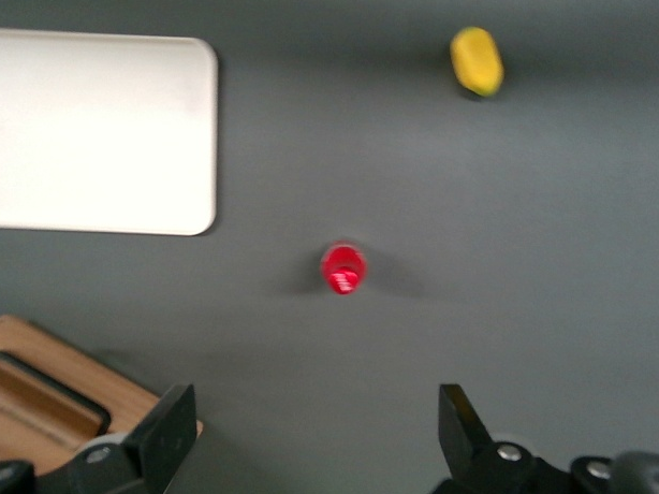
From where the picture was taken, the point at 19,365 is about 527 millimeters away.
The point at 600,19 and the point at 187,373 sit about 782 millimeters from each other.
Taking depth into account, the point at 594,284 and the point at 571,186 are 151 millimeters apart.
